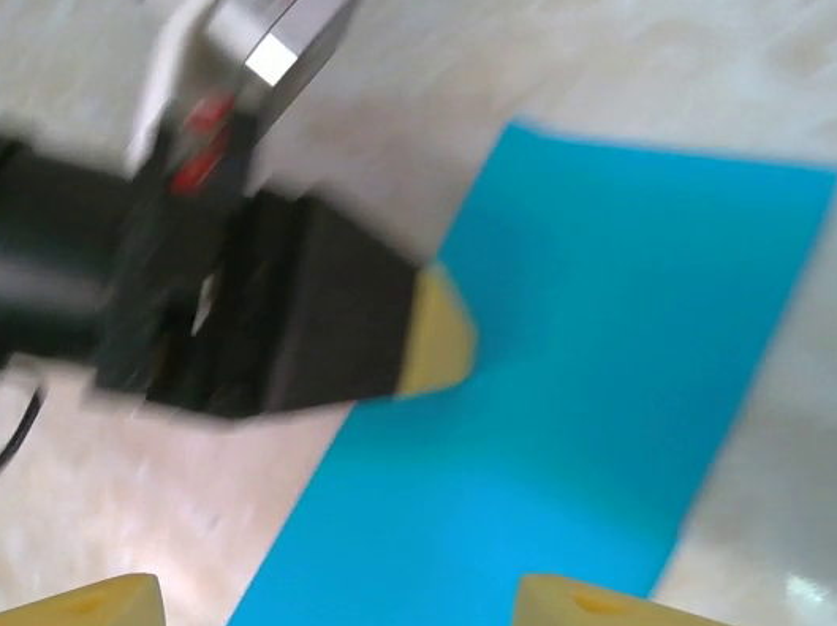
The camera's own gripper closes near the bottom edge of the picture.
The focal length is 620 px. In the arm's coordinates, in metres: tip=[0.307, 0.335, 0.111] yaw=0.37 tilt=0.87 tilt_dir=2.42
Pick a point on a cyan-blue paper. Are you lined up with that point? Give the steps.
Cyan-blue paper: pixel (625, 275)
Going straight down, the gripper lands at: (507, 581)
Gap right in the picture: about 0.042 m
Gap up in the picture: about 0.086 m
Picture right, in the arm's axes = (cos(yaw), sin(yaw)) = (cos(0.37), sin(0.37)) = (0.932, 0.362)
Picture up, in the arm's axes = (-sin(yaw), cos(yaw)) = (-0.362, 0.932)
Move = gap right * picture right + gap up * picture up = 0.042 * (0.932, 0.362) + 0.086 * (-0.362, 0.932) = (0.008, 0.095) m
Goal = tip + move = (0.307, 0.335) + (0.008, 0.095) = (0.315, 0.430) m
Length of the move = sqrt(0.008^2 + 0.095^2) = 0.095 m
Lined up (within 0.02 m)? 0.095 >= 0.02, so no
